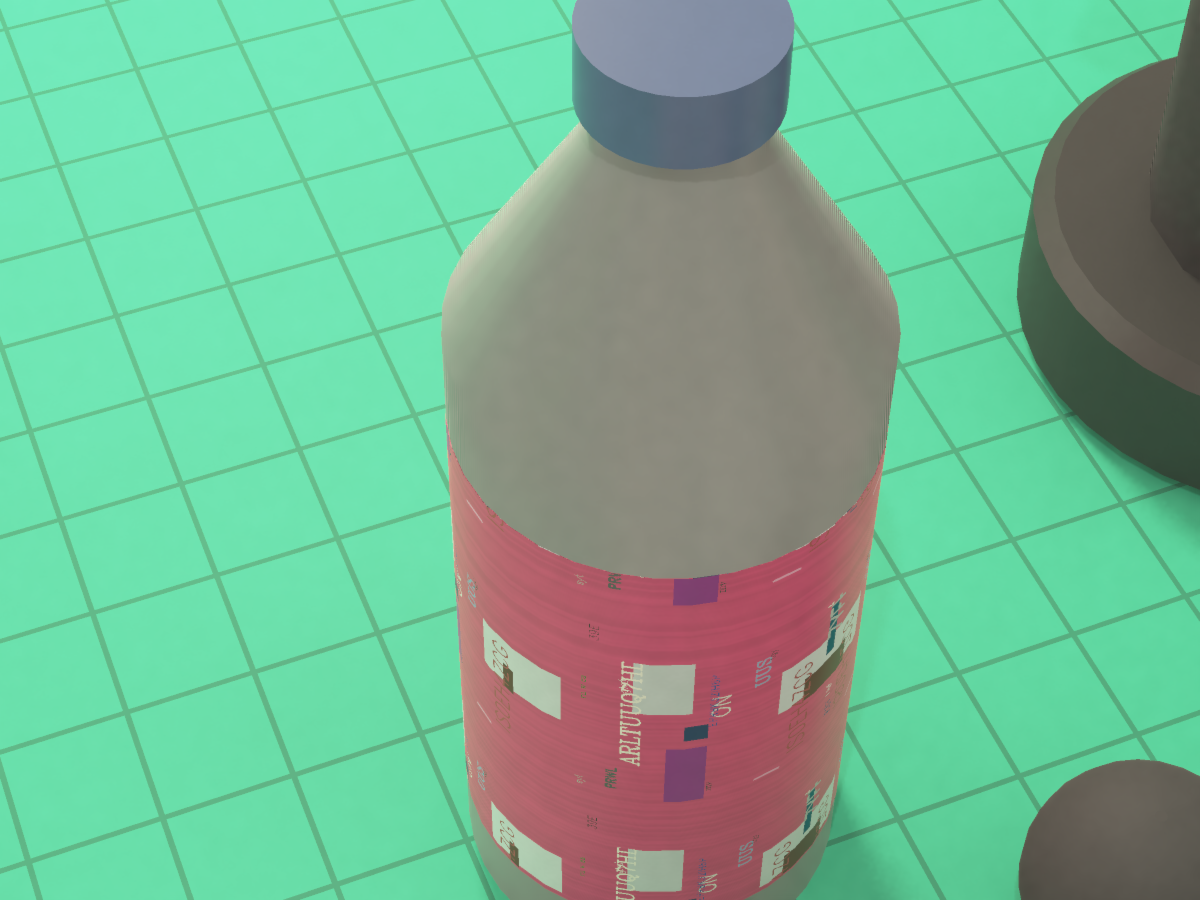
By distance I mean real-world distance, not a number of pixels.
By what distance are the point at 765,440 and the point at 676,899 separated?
0.119 metres

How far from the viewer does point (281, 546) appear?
0.532 m

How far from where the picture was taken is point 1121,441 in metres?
0.543

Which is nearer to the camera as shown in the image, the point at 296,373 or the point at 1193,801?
the point at 1193,801

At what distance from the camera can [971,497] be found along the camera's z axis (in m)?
0.541

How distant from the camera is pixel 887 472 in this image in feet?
1.790

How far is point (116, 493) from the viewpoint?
0.540 meters

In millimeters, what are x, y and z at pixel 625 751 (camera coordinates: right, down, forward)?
(4, 49, 419)

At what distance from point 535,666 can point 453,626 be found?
0.358 feet

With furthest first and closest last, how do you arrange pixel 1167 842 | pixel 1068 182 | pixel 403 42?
pixel 403 42 > pixel 1068 182 > pixel 1167 842

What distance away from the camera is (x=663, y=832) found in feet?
1.434

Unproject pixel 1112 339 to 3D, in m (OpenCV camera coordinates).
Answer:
(0.105, -0.023, 0.528)

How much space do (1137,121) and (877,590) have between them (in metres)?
0.125

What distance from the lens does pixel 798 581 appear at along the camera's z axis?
1.290 feet

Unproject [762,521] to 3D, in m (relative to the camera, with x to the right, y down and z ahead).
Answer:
(0.024, 0.010, 0.376)

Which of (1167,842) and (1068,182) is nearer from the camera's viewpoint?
(1167,842)

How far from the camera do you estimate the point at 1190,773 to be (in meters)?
0.455

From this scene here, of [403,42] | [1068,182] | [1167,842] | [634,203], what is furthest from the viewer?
[403,42]

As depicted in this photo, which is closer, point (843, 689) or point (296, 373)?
point (843, 689)

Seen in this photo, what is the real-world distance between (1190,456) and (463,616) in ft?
0.590

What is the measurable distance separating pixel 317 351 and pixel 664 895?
16.9 cm

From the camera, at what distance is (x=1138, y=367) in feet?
1.723

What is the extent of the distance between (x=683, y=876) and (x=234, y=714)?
0.105 meters
